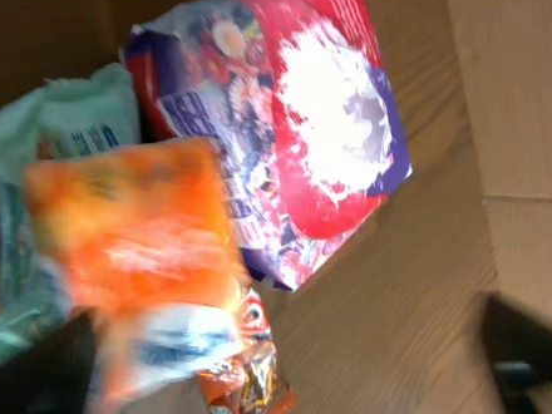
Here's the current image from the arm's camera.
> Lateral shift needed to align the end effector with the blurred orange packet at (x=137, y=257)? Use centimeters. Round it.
The left/right gap between the gripper fingers and the blurred orange packet at (x=137, y=257) measures 4cm to the left.
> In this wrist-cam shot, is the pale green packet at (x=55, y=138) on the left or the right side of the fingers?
From the hand's current position, the pale green packet at (x=55, y=138) is to the left.
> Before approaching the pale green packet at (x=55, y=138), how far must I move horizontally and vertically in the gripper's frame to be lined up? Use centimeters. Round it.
In the end effector's frame, pointing the fingers straight at the pale green packet at (x=55, y=138) calls for a shift of 7cm to the left and 3cm up.
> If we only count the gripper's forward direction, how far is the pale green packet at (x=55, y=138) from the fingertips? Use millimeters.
The along-axis distance from the fingertips to the pale green packet at (x=55, y=138) works out to 57mm.
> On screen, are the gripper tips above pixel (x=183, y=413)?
Yes.
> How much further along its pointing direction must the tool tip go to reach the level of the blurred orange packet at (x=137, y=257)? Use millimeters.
Only counting the approach direction, the blurred orange packet at (x=137, y=257) is forward of the fingertip plane by 30mm.
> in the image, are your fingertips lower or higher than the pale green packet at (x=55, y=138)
In the image, the fingertips appear lower than the pale green packet at (x=55, y=138).
